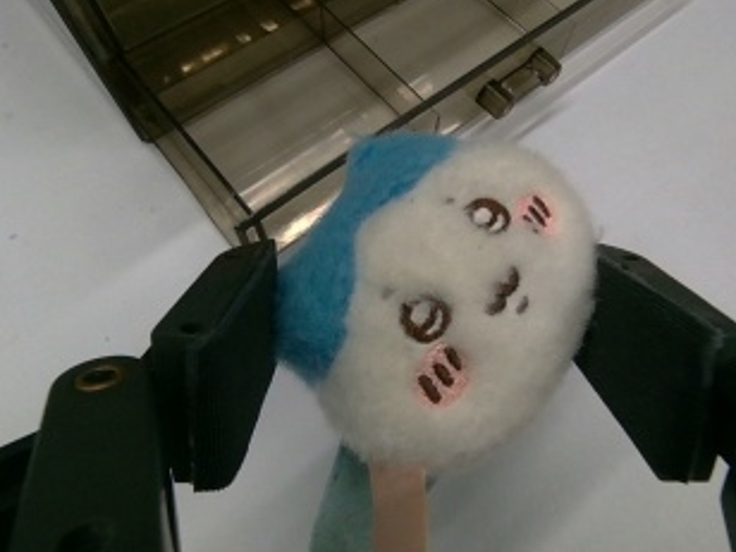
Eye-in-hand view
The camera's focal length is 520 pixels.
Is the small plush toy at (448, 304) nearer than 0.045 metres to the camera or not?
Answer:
No.
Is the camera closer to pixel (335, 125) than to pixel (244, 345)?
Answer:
No.
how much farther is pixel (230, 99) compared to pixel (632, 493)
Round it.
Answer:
Estimated 0.06 metres.
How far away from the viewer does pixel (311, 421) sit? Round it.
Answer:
Its depth is about 0.15 metres.
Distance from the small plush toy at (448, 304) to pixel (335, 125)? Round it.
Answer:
approx 0.14 metres
